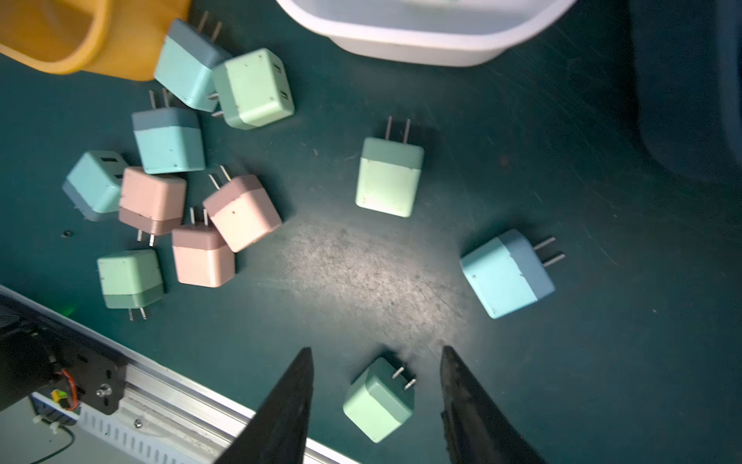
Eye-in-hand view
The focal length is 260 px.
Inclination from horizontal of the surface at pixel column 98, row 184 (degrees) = 4
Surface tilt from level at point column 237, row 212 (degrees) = 5
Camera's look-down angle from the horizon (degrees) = 75
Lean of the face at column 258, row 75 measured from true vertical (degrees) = 87
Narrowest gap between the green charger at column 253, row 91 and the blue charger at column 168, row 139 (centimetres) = 3.4
